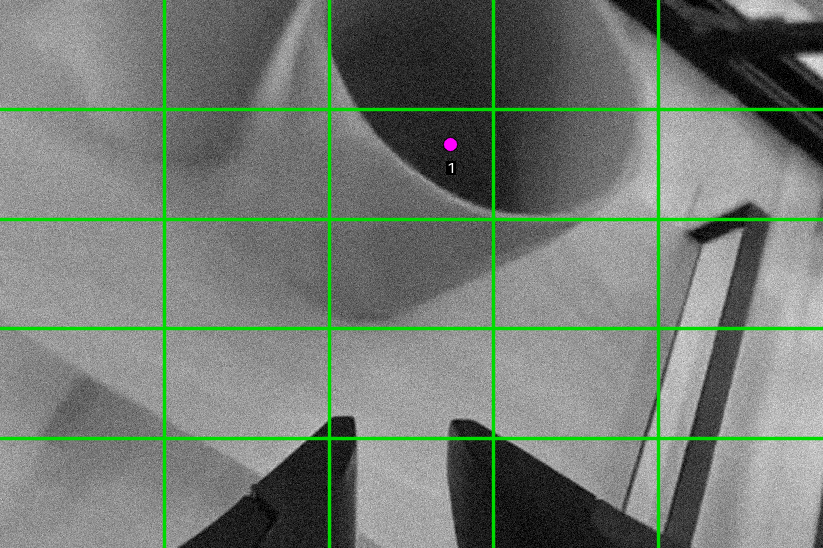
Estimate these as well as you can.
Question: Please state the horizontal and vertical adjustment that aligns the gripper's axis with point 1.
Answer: The offset is 23 millimeters right and 44 millimeters up.

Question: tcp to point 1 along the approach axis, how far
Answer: Roughly 120 millimeters ahead of the tips.

